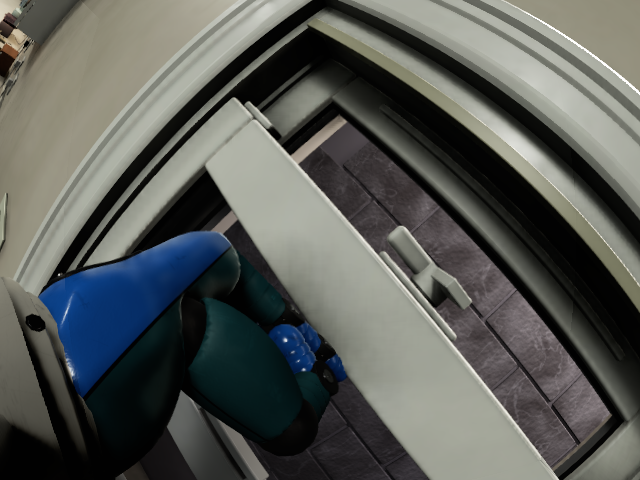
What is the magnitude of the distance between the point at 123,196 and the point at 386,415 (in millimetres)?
263

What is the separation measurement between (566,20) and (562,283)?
182 millimetres

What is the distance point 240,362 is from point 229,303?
74 millimetres

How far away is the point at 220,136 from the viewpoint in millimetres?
229

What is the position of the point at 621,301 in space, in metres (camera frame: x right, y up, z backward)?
(0.170, -0.035, -0.126)

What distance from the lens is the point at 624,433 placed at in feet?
0.37

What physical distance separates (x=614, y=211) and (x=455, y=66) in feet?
0.40

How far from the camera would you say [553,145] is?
13.8 cm

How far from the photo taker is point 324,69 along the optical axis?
258 mm

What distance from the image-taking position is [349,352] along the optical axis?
0.16 m

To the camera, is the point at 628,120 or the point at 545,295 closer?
the point at 628,120

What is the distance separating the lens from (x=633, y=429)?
111 mm

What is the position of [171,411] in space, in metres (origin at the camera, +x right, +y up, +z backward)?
(-0.035, -0.040, -0.064)

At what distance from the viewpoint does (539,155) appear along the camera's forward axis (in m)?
0.14

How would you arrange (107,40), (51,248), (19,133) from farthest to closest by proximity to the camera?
(19,133) → (107,40) → (51,248)

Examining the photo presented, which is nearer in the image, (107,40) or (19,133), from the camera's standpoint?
(107,40)

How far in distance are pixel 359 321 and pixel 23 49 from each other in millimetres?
2492

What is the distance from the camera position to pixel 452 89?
171 mm

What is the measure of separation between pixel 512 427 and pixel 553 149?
0.14 metres

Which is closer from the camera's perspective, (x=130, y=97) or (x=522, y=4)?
(x=522, y=4)

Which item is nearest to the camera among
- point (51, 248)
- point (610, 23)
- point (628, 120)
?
point (628, 120)

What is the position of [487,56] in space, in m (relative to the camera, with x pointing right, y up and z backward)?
(0.096, 0.105, -0.149)

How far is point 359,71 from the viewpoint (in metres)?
0.24
